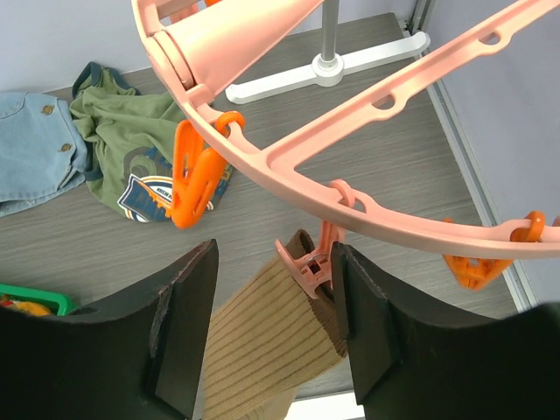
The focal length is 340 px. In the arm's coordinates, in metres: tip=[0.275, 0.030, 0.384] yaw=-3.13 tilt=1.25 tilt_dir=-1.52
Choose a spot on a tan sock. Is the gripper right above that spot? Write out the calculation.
Tan sock: at (273, 337)
Where the gripper would land: (311, 317)
Offset right in the picture ≈ -0.010 m
Offset up in the picture ≈ -0.034 m
Picture right, in the arm's axes = (cos(yaw), sin(yaw)) = (cos(-3.13), sin(-3.13)) = (-1.000, -0.012)
Picture up, in the arm's axes = (-sin(yaw), cos(yaw)) = (0.012, -1.000)
Move = offset right × picture right + offset up × picture up = -0.010 × (-1.000, -0.012) + (-0.034) × (0.012, -1.000) = (0.010, 0.034) m
New position = tip + move = (0.275, 0.030) + (0.010, 0.034) = (0.285, 0.064) m
Distance to move = √(0.010² + 0.034²) = 0.035 m
Lined up (within 0.02 m)? 0.035 ≥ 0.02, so no
